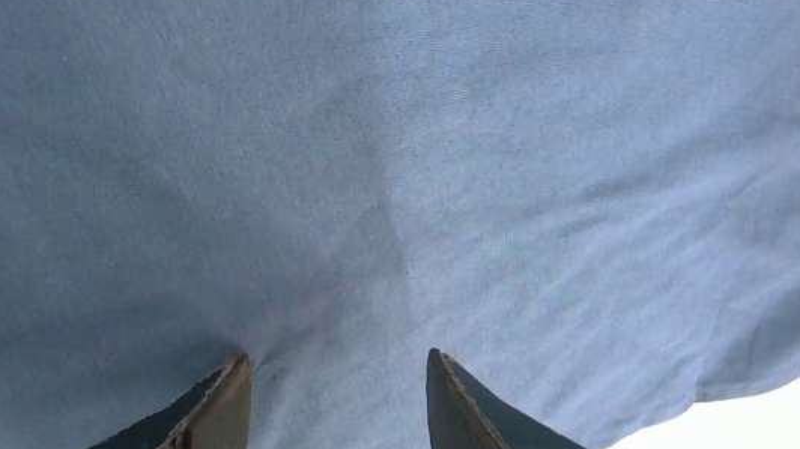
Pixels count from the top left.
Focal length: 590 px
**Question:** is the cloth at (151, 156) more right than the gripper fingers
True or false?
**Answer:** false

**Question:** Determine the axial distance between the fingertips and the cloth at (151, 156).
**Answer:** Something like 2.2 cm.

